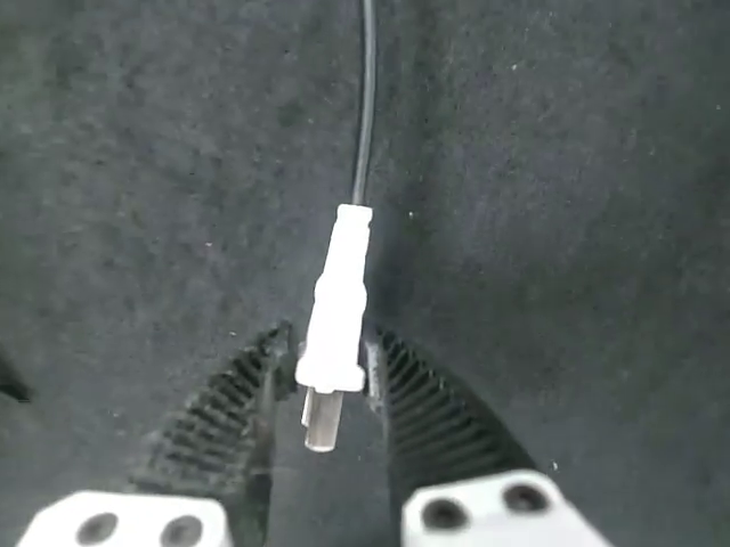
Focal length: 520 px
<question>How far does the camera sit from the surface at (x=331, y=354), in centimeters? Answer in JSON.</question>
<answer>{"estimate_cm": 11.8}</answer>
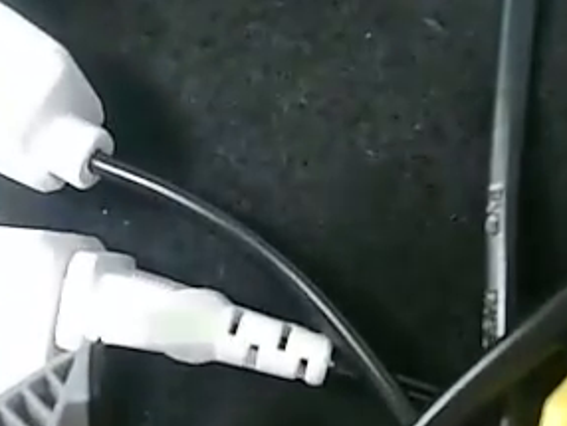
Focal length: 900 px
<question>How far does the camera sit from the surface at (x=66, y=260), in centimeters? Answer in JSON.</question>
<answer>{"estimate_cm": 13.0}</answer>
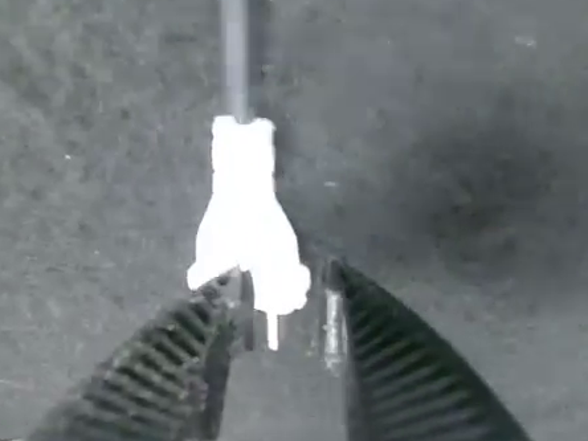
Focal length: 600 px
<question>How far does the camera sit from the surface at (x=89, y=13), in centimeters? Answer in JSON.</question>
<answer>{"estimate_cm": 10.6}</answer>
